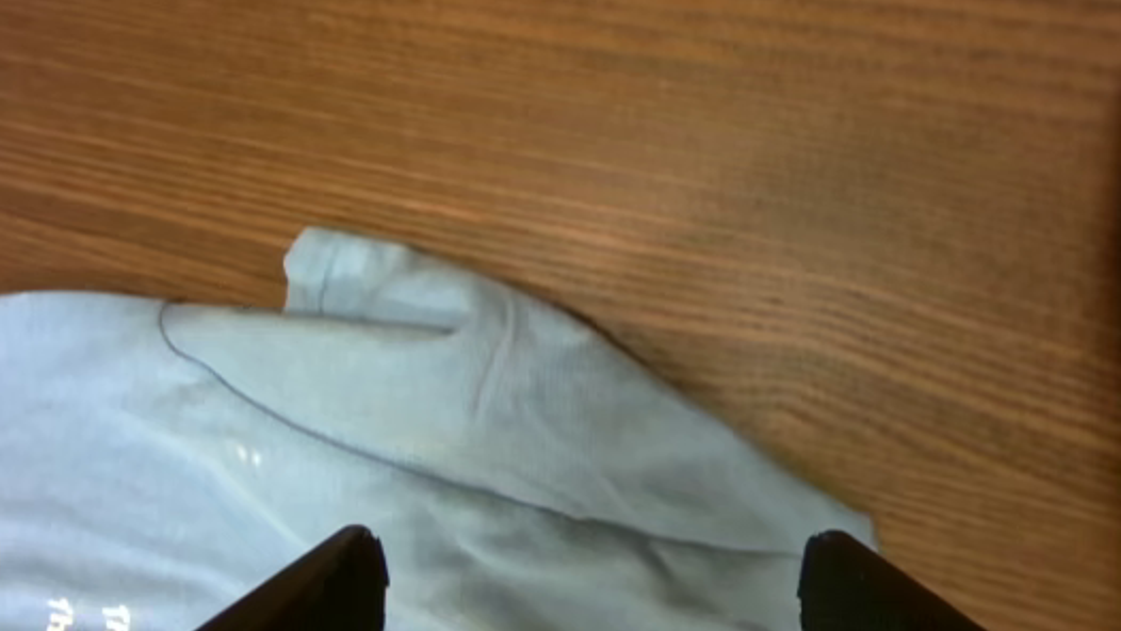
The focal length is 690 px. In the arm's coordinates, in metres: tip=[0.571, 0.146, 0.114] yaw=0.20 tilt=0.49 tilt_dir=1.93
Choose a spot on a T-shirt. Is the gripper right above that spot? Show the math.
T-shirt: at (158, 440)
Going straight down, the gripper lands at: (623, 447)
Gap right in the picture: about -0.153 m
Gap up in the picture: about -0.002 m
Picture right, in the arm's axes = (cos(yaw), sin(yaw)) = (cos(0.20), sin(0.20)) = (0.980, 0.199)
Picture up, in the arm's axes = (-sin(yaw), cos(yaw)) = (-0.199, 0.980)
Move = gap right * picture right + gap up * picture up = -0.153 * (0.980, 0.199) + (-0.002) * (-0.199, 0.980) = (-0.150, -0.032) m
Goal = tip + move = (0.571, 0.146) + (-0.150, -0.032) = (0.421, 0.114) m
Length of the move = sqrt((-0.150)^2 + (-0.032)^2) = 0.153 m
Lined up (within 0.02 m)? 0.153 >= 0.02, so no
